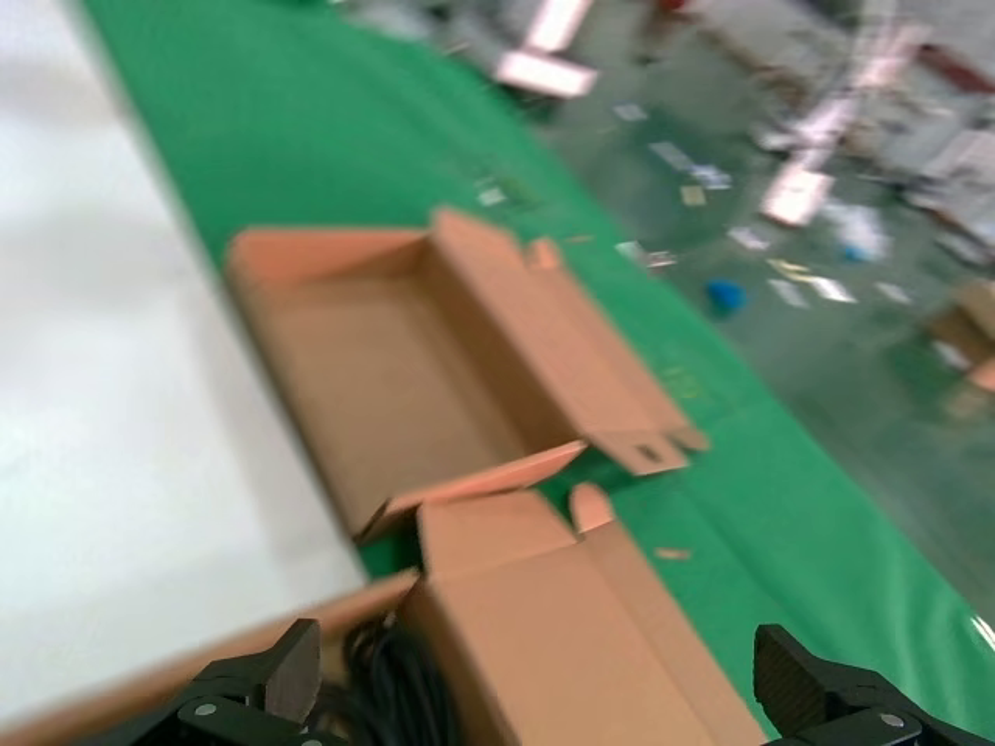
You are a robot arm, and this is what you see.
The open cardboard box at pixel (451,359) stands 0.047 m high.
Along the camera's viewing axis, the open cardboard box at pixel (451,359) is 0.535 m out.
